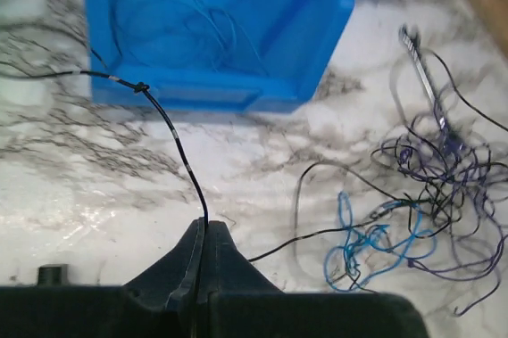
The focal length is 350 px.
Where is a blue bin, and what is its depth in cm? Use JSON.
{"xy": [233, 39], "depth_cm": 30.0}
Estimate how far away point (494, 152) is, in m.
0.39
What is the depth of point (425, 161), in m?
0.35
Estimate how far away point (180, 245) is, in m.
0.11
